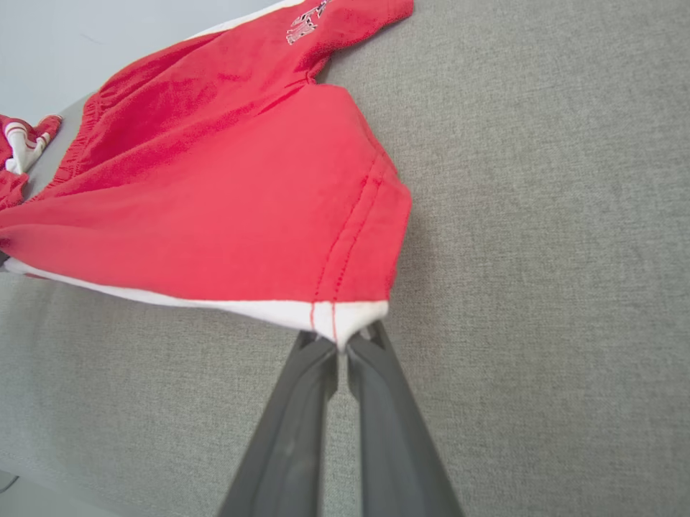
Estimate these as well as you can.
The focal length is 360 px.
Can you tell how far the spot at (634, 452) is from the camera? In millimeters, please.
114 millimeters
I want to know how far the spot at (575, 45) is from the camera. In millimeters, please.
171 millimeters
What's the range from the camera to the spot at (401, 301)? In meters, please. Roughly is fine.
0.16 meters
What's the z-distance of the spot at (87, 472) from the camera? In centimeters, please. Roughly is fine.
22 centimeters
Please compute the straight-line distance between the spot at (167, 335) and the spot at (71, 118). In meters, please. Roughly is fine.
0.42 meters
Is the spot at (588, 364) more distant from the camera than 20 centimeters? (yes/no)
no
